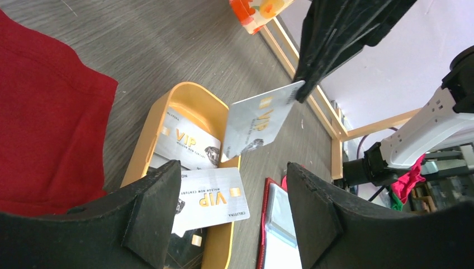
From the end effector fingertips to the tan tray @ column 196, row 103 it is 15 centimeters.
The gap from the gripper tips to the red cloth @ column 56, row 99 is around 15 centimeters.
The Euclidean distance from the gripper fingertips to the silver VIP card @ column 259, row 113 is 4 centimeters.
